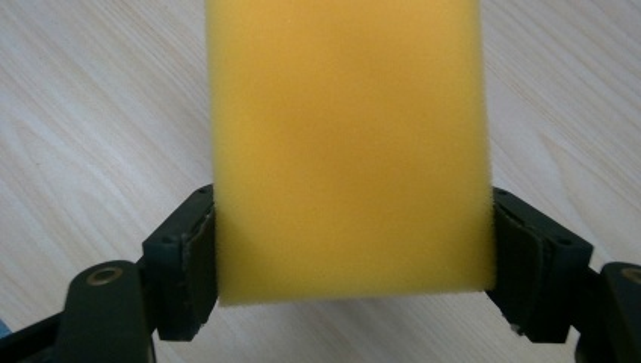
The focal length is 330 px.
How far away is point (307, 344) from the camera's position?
0.158 m

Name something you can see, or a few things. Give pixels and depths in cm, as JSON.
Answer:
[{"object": "sponge", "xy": [348, 142], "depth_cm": 7.9}]

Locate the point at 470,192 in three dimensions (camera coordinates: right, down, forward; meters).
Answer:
(0.036, 0.003, 0.079)

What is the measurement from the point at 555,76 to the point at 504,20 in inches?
1.70

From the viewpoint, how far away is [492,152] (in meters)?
0.176

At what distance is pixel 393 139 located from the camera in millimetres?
79

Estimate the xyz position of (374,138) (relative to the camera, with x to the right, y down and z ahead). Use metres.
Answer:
(0.013, -0.010, 0.079)

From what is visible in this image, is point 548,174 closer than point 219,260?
No

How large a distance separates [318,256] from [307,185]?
1.7cm

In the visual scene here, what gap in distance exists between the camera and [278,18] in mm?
79

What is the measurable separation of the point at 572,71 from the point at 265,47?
7.53 inches

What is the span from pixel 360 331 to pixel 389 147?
115 millimetres

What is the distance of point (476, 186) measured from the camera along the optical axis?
0.259 feet

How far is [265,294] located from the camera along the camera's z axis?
3.14 inches

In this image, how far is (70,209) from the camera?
0.162 m

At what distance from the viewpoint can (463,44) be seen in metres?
0.079
